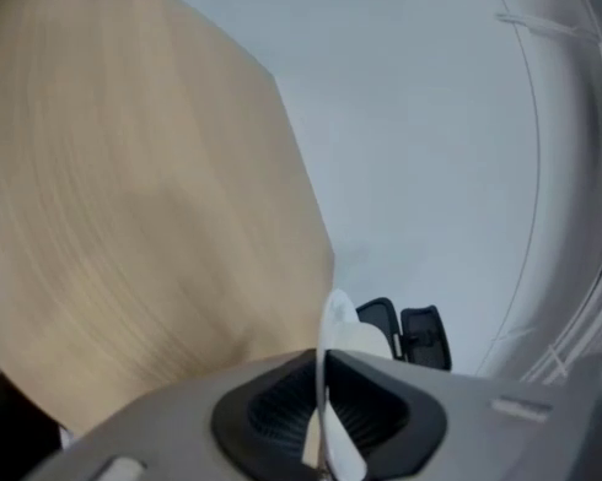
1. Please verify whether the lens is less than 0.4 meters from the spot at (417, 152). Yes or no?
No
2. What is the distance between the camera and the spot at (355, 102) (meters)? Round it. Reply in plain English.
The camera is separated from the spot at (355, 102) by 0.70 meters.
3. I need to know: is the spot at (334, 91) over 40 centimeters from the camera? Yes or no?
Yes
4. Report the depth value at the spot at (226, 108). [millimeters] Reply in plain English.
In camera coordinates, the spot at (226, 108) has a depth of 334 millimeters.
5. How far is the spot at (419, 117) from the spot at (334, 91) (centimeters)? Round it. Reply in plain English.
The spot at (419, 117) and the spot at (334, 91) sit about 39 centimeters from each other.
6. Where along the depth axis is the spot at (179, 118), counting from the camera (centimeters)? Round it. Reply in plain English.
The spot at (179, 118) is at a depth of 22 centimeters.
